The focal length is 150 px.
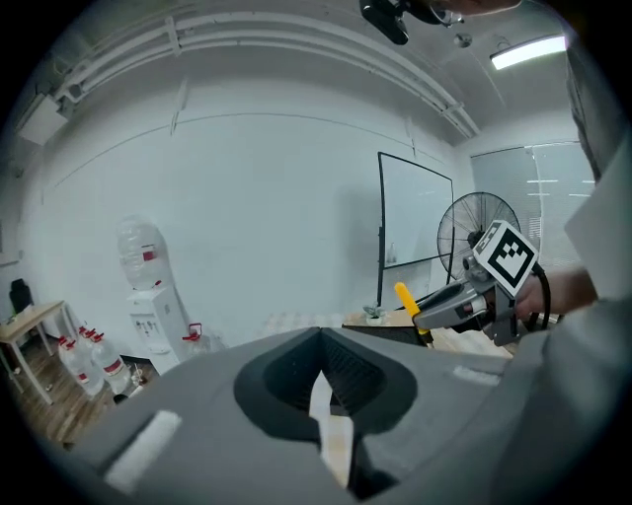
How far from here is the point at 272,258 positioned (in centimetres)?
106.6

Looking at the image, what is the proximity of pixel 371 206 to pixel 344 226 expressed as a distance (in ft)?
1.122

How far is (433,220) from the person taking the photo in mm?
1172

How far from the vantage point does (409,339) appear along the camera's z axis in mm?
348

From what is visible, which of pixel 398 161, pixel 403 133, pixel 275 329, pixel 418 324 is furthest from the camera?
pixel 403 133

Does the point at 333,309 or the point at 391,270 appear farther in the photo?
the point at 391,270

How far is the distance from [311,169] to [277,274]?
854 mm

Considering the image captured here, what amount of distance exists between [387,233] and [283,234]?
29.59 inches

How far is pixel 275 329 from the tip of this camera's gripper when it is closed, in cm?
54.3

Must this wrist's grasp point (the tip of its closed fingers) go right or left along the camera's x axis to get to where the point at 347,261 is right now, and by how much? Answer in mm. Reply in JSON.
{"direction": "right", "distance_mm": 251}

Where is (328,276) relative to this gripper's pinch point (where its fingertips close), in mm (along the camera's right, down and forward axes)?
(86, 143, 1122)

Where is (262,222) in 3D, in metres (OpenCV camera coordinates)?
(-0.389, -0.220, 1.006)

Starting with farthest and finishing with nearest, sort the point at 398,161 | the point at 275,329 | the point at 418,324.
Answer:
the point at 398,161, the point at 275,329, the point at 418,324

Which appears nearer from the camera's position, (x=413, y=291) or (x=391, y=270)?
(x=391, y=270)

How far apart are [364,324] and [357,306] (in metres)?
0.888

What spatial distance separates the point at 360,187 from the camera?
3.974ft

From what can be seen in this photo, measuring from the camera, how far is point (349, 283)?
51.43 inches

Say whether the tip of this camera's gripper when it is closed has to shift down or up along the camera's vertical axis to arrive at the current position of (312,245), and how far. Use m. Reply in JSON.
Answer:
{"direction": "up", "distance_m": 0.118}

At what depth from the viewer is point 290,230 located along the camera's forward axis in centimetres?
107.9

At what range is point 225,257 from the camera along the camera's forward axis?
37.60 inches

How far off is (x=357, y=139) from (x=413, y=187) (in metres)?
0.661

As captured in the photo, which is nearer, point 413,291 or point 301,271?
point 301,271

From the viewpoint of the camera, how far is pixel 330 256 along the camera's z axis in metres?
1.210

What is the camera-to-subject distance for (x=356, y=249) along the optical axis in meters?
1.279

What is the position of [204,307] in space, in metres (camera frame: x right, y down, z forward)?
(-0.858, 0.414, 0.943)

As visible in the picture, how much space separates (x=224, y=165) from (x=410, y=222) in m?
1.461

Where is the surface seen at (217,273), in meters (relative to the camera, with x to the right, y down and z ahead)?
(-0.716, 0.147, 0.951)
